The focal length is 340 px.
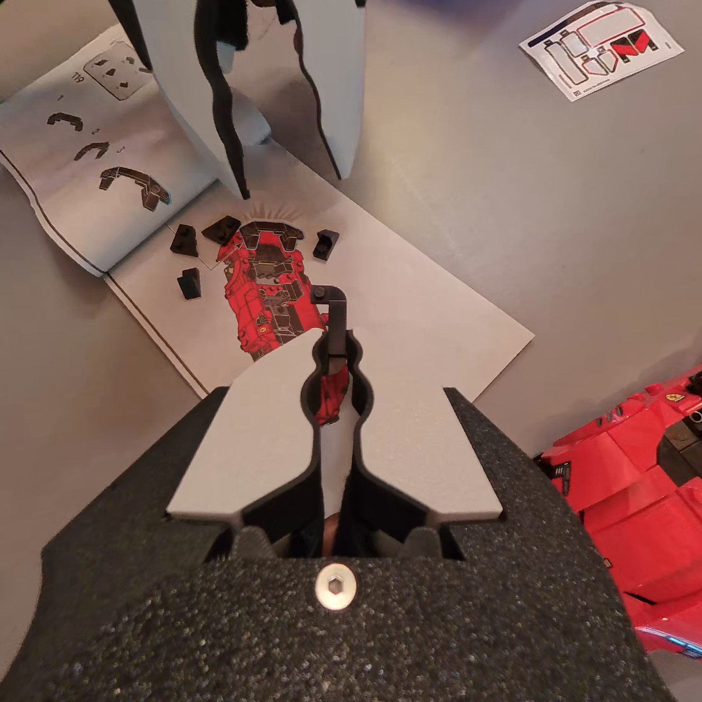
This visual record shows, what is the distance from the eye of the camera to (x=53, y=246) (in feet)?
0.649

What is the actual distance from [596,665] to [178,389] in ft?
0.548

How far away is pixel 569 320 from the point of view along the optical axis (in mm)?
152

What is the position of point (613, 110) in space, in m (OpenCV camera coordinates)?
(0.138, -0.126, 0.183)

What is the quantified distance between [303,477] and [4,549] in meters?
0.178

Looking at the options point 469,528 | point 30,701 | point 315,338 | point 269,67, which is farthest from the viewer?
point 269,67

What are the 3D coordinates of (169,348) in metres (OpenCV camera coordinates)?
(-0.092, -0.001, 0.168)

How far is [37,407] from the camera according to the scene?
16.7 centimetres

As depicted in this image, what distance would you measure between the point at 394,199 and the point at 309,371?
124 mm

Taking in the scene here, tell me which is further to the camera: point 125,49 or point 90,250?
point 125,49

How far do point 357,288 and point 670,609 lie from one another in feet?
0.507

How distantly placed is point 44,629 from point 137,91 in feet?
0.976

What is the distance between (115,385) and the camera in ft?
0.544

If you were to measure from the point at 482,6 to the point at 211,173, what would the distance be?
202mm

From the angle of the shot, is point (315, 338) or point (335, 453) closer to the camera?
point (315, 338)

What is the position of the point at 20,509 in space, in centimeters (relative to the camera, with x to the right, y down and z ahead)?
(-15.4, 7.4, 15.2)

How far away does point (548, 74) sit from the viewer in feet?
0.640

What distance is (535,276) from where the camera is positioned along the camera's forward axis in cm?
16.0

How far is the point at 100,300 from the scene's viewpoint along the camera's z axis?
182mm

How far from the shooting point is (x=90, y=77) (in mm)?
236

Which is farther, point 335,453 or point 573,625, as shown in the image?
point 335,453

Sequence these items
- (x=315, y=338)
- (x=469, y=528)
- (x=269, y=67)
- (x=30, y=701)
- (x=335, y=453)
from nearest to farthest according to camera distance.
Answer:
(x=30, y=701), (x=469, y=528), (x=315, y=338), (x=335, y=453), (x=269, y=67)

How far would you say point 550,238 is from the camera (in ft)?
0.540
